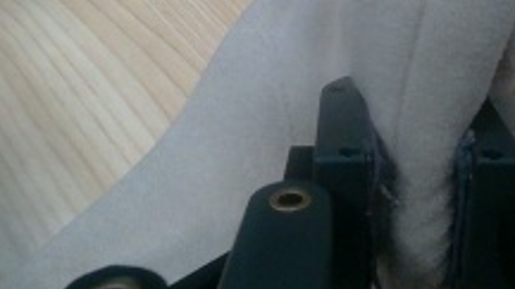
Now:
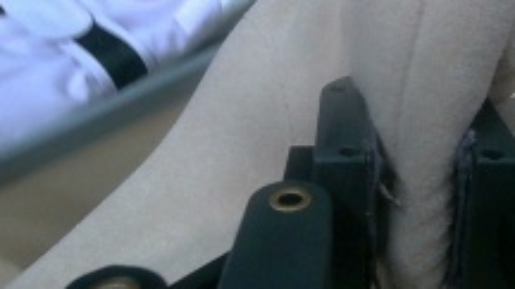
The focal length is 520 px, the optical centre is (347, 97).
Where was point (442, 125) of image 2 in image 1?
moved
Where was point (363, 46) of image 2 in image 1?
moved
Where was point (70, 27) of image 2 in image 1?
out of view
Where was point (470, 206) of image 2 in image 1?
on the gripper
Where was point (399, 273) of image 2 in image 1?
moved
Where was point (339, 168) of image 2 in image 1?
on the gripper
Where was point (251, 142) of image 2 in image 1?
moved
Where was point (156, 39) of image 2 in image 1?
out of view
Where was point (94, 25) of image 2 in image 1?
out of view
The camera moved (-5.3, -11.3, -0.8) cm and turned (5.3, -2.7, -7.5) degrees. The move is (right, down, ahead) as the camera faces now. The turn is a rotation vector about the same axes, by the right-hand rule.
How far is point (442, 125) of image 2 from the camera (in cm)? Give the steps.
Same point in image 1: it moved, so can't triangulate
Estimated depth ~ 8.1 cm
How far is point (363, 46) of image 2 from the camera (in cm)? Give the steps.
Same point in image 1: it moved, so can't triangulate
Estimated depth ~ 8.6 cm
